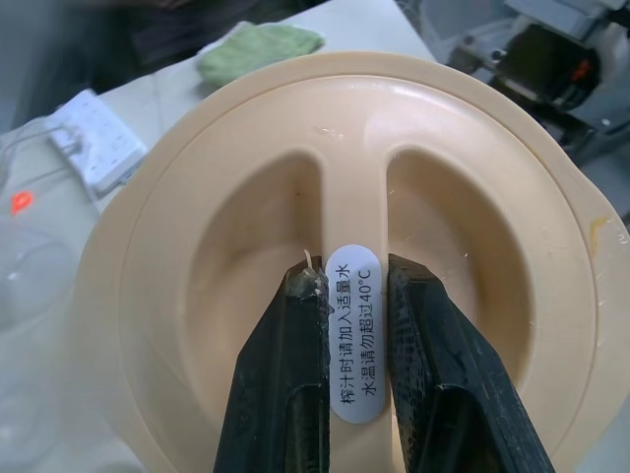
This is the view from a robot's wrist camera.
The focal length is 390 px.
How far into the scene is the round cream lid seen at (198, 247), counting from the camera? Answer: The depth is 0.10 metres.
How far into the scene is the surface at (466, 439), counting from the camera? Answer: The depth is 0.06 metres.
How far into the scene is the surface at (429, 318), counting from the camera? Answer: The depth is 0.07 metres.
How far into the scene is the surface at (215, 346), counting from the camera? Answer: The depth is 0.11 metres.
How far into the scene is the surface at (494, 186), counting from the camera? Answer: The depth is 0.10 metres.
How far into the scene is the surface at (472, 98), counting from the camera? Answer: The depth is 0.11 metres.
